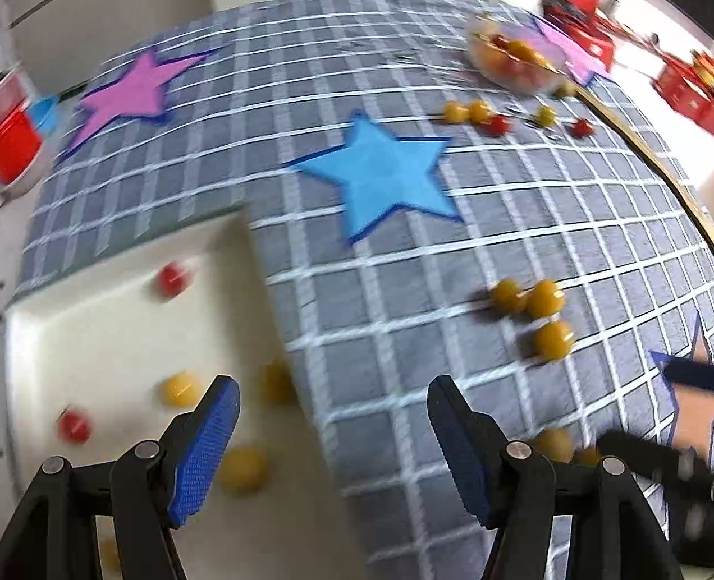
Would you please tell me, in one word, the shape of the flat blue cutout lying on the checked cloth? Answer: Star
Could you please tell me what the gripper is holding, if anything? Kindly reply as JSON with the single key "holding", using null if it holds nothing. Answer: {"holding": null}
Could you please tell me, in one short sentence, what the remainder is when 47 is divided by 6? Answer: The remainder is 5.
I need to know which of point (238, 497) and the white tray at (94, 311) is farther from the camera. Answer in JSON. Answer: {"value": "white tray at (94, 311)"}
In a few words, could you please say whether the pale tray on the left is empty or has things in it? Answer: Has small round items inside
